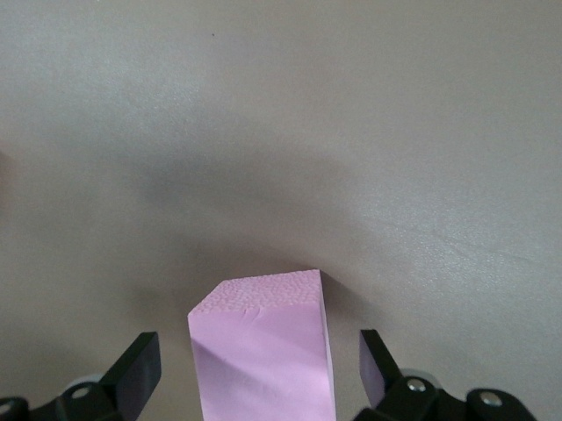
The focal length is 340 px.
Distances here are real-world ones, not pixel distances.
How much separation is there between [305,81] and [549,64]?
0.428 ft

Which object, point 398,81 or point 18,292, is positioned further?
point 18,292

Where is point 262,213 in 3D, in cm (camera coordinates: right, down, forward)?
(-1.3, 0.1, 20.4)

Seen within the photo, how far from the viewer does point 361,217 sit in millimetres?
197

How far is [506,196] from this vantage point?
0.186 meters

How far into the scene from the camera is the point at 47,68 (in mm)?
218

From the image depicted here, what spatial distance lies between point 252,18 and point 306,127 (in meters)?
0.072

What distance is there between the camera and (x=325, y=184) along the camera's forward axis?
198 mm

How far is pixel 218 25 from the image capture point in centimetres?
20.2

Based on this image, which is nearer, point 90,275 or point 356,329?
point 356,329

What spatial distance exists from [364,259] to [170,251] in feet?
0.390

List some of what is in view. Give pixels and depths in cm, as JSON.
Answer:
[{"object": "pink block", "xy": [264, 352], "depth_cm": 14.1}]

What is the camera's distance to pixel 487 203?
187 millimetres

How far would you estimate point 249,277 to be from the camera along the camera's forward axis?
0.674 feet

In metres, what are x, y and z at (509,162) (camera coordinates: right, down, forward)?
(0.124, -0.027, 0.185)

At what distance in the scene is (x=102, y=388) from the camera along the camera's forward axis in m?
0.106

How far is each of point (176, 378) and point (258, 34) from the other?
0.719 feet
